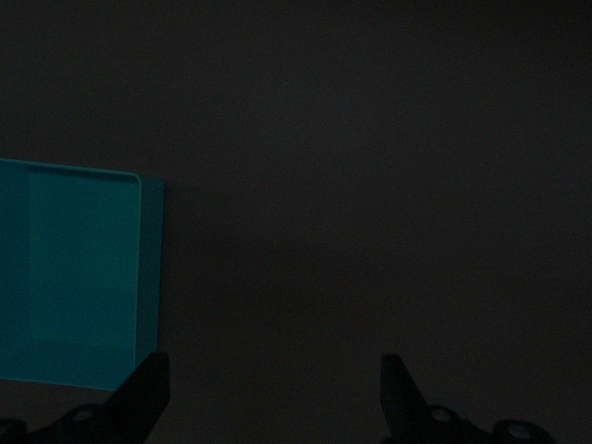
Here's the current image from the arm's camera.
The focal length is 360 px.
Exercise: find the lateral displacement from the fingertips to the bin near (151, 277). Left by 0.219 m.
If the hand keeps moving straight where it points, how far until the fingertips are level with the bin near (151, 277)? 0.389 m.
